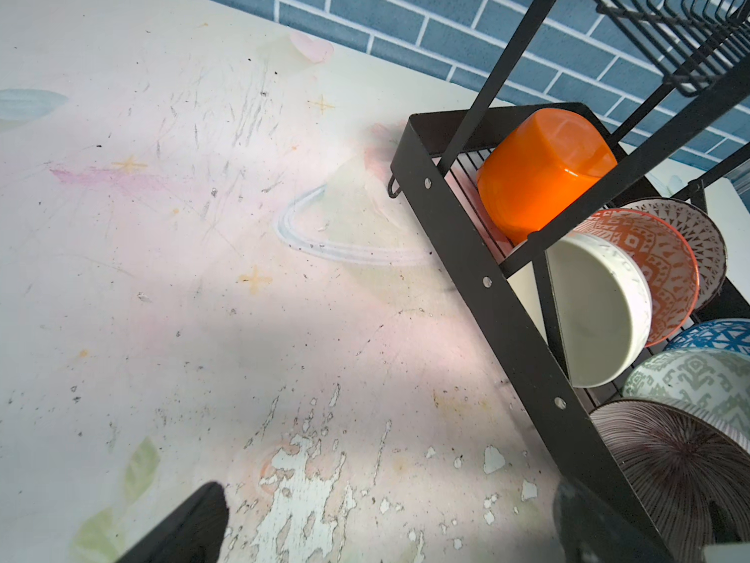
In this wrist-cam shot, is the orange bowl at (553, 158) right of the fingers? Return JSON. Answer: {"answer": true}
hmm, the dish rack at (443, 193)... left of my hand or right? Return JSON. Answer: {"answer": "right"}
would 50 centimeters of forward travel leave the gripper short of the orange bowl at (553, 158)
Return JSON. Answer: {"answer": false}
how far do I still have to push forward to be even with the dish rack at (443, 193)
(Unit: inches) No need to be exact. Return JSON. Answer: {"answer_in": 9}
